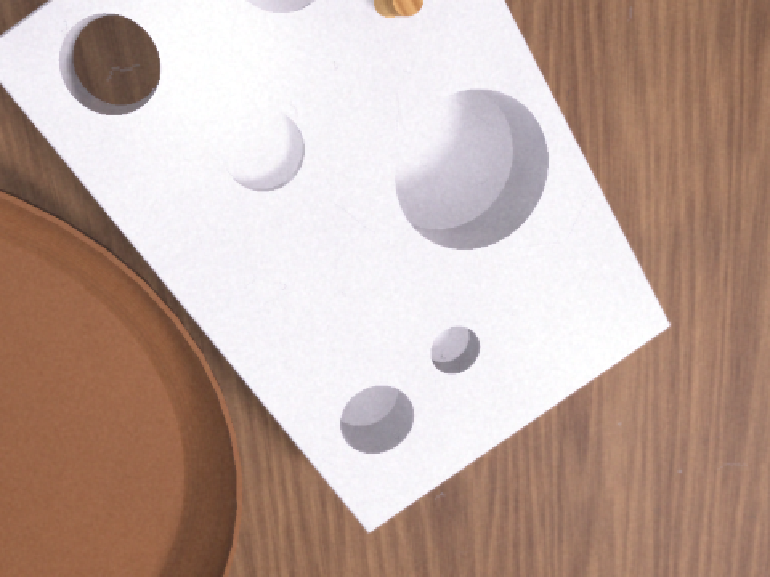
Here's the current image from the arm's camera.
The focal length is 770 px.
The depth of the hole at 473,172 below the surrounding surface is 0.8 in.
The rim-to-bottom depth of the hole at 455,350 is 0.3 in.
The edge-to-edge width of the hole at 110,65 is 0.8 in.
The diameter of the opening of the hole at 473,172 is 1.5 in.
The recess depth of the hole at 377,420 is 0.6 in.
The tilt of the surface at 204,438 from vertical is 62 degrees.
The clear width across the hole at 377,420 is 0.8 in.
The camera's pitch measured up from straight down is 24 degrees.
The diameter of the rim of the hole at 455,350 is 0.5 in.
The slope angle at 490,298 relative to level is 0 degrees.
